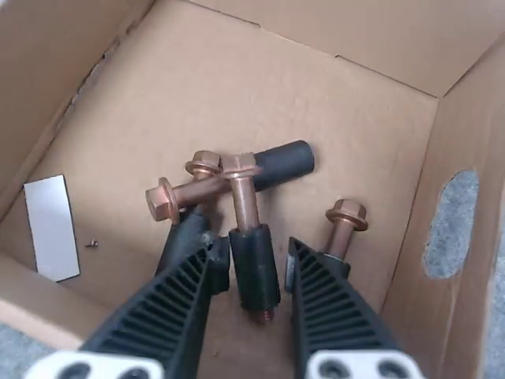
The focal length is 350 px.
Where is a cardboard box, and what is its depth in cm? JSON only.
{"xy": [355, 32], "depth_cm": 19.5}
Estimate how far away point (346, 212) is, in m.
0.168
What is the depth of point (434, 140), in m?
0.199
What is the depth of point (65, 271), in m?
0.162
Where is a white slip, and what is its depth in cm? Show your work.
Location: (51, 227)
Edge pixels: (44, 179), (60, 281)
Size in pixels = √((60 − 44)² + (281 − 179)²) = 103 px
Physical size ≈ 5.0 cm
Depth = focal length × physical size / size in pixels = 350 × 5.0 / 103 = 17.0 cm
